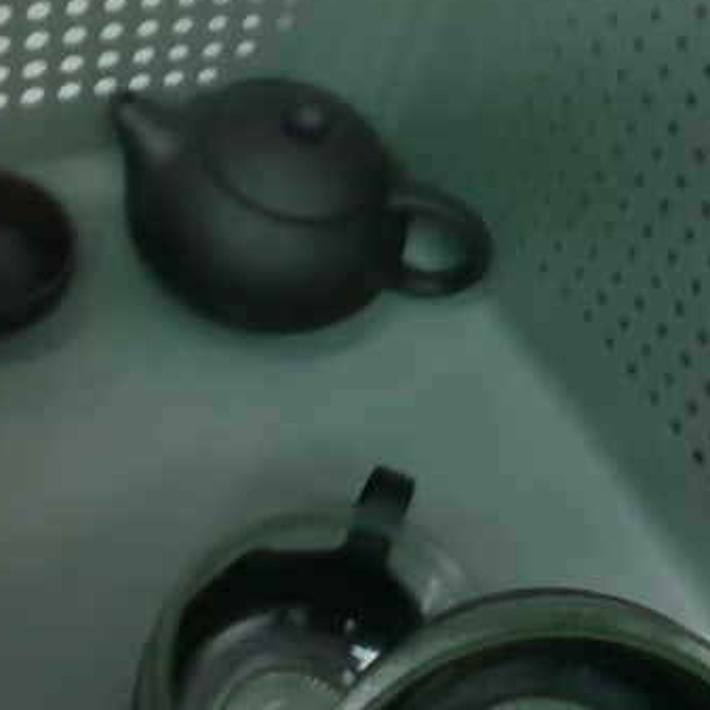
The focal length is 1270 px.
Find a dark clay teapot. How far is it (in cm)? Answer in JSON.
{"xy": [274, 209], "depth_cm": 35.6}
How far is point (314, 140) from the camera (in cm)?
36.6
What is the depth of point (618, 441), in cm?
38.8
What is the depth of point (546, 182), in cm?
38.4
